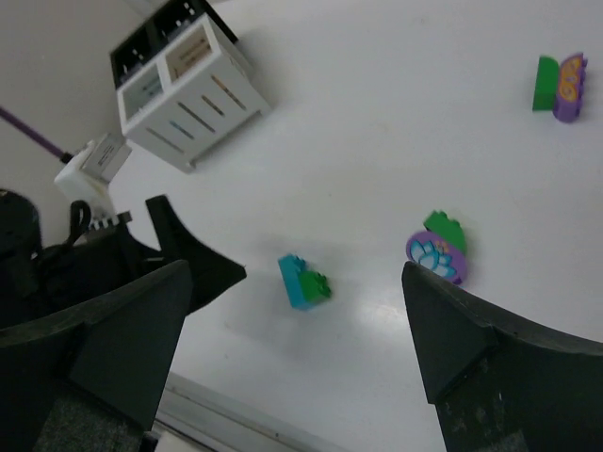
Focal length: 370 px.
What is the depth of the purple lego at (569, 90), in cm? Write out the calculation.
Actual size ≈ 6.7 cm
Edge pixels: (565, 121), (575, 53)
Apparent size = √((575 - 565)² + (121 - 53)²) = 69 px
Distance from the camera = focal length · actual size / apparent size = 370 · 6.7 / 69 = 35.9 cm
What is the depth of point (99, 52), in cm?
75.2
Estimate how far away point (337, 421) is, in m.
0.390
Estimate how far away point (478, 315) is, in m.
0.090
